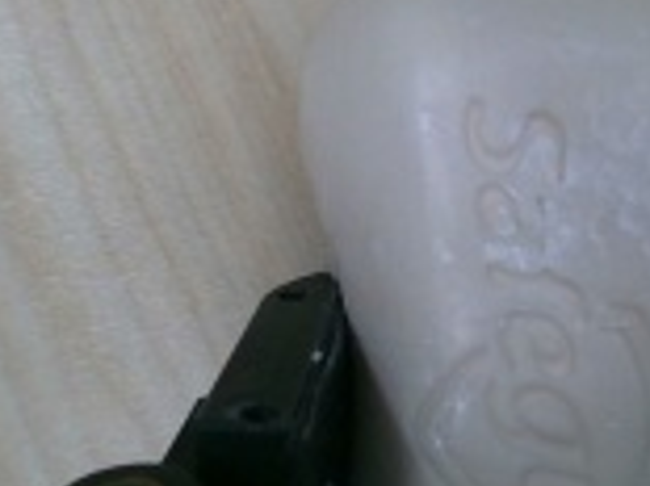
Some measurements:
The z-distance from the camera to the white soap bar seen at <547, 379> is 72mm.
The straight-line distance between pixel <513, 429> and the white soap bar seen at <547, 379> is 5mm.
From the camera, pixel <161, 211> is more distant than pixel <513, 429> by 44mm.
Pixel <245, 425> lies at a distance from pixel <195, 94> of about 57mm.
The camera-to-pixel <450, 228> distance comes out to 74mm.
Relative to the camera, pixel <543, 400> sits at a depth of 72mm.
